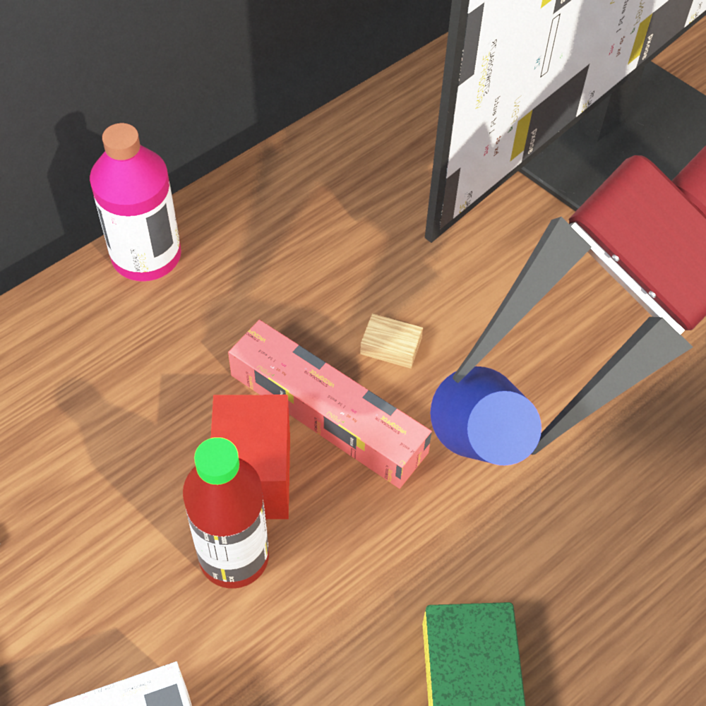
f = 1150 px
depth reading for the cup at [485, 418] (m) = 0.704
the bottle at [226, 515] camera distance (m) = 0.818
3D distance between the cup at [485, 418] and the bottle at [226, 515] (m) = 0.219
greater camera distance (point [445, 11], point [608, 46]) = point [445, 11]
point [366, 587] or point [682, 20] farther away = point [682, 20]
